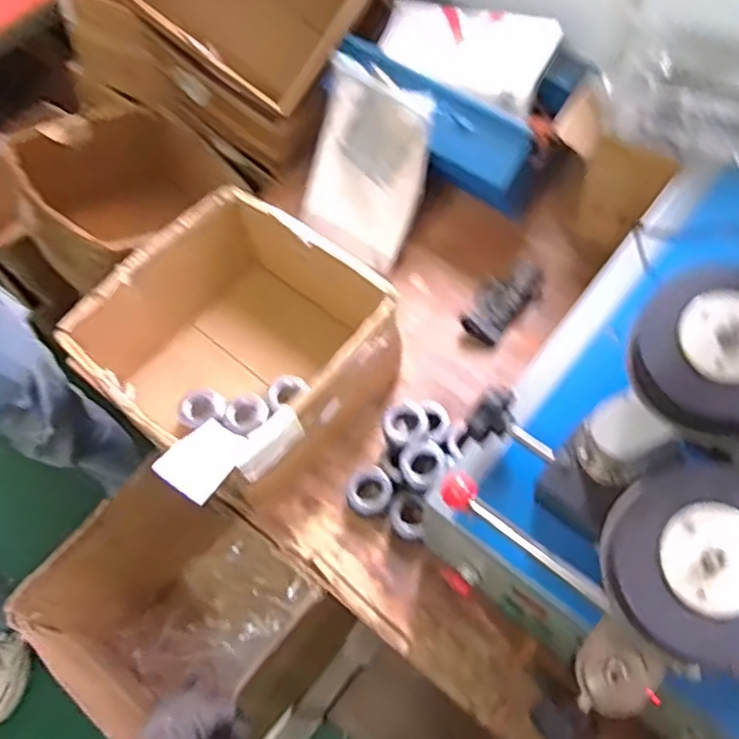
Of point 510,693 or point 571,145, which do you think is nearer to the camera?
point 510,693

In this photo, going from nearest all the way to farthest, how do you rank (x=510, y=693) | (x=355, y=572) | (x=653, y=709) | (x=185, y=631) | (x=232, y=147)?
(x=653, y=709) → (x=510, y=693) → (x=355, y=572) → (x=185, y=631) → (x=232, y=147)

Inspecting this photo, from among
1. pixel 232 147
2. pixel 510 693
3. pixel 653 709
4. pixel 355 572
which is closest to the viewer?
pixel 653 709

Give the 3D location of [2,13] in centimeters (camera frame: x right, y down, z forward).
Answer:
(-82.0, -79.9, 167.0)

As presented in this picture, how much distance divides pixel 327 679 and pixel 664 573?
42.68 inches

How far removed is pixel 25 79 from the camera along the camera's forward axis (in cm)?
168.5

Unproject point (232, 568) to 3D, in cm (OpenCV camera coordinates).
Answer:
(-23.4, 34.6, 119.3)

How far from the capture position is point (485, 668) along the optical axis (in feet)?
2.618

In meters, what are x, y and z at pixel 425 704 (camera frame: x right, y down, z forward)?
(0.110, 0.653, 1.295)

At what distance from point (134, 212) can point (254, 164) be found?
37.8 cm

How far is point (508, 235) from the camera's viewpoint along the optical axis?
3.762 ft

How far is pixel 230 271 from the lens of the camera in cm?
104.9

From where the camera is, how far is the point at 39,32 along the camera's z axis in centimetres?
156.5

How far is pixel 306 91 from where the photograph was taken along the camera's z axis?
44.28 inches

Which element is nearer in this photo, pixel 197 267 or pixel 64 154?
pixel 197 267

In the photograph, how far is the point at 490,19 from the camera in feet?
3.418

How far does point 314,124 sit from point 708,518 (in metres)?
0.939

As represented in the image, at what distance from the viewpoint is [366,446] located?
988mm

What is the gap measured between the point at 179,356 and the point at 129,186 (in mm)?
601

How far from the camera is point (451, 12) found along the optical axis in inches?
42.38

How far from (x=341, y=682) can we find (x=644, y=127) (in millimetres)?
1146

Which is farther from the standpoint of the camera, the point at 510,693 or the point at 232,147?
the point at 232,147

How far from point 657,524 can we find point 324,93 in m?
0.897
